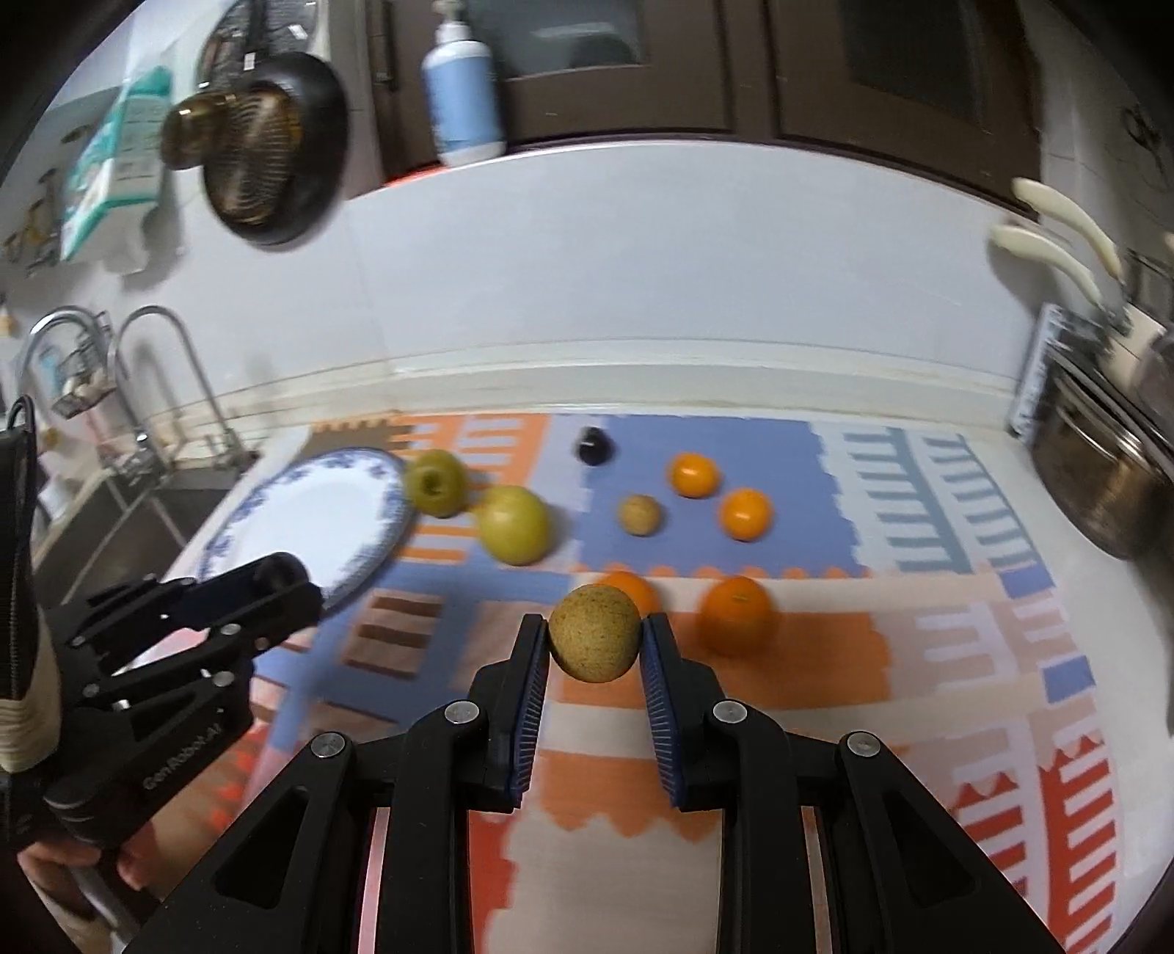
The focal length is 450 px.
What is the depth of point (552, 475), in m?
0.353
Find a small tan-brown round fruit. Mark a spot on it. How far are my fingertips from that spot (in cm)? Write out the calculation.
Where the fingertips would meet: at (597, 629), depth ≈ 12.9 cm
Small tan-brown round fruit: at (595, 632), depth ≈ 10.8 cm
Forward = object depth - fingertip depth = 10.8 - 12.9 = -2.1 cm
Right of the fingertips ≈ -0.1 cm
Down from the fingertips ≈ -0.5 cm
Distance = √(forward² + right² + down²) = √((-2.1)² + (-0.1)² + (-0.5)²) = 2.2 cm
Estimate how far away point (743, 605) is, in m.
0.209
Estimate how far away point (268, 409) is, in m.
0.485
